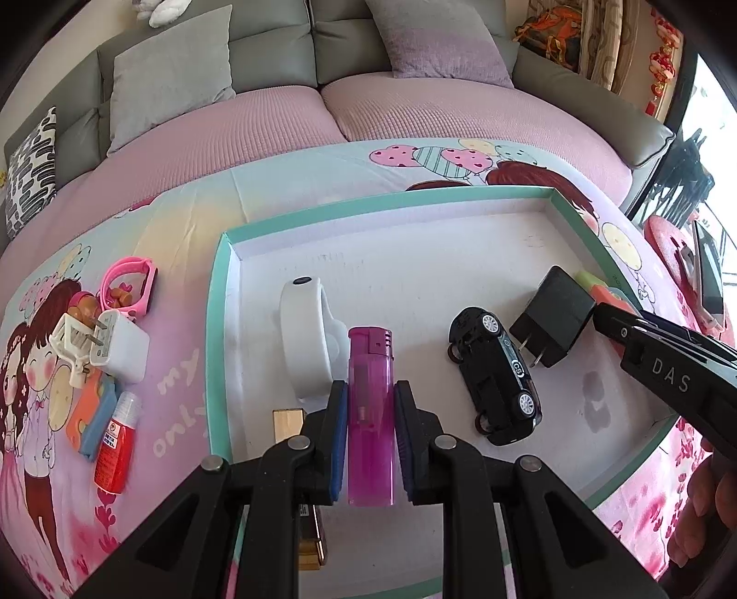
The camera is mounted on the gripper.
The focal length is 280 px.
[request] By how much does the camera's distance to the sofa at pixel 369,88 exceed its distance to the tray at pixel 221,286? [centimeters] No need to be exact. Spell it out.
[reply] Thirty-two centimetres
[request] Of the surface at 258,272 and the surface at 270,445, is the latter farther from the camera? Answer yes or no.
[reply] No
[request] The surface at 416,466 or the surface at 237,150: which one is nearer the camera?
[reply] The surface at 416,466
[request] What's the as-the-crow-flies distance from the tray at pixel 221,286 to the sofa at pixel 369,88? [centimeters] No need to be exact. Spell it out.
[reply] Fifty-nine centimetres
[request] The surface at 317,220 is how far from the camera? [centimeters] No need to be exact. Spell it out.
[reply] Nineteen centimetres
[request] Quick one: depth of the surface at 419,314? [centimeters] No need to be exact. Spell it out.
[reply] Seventeen centimetres
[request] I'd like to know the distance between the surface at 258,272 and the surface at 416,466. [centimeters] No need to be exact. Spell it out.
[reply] Seventeen centimetres
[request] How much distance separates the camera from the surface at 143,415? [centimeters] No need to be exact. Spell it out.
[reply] Fourteen centimetres
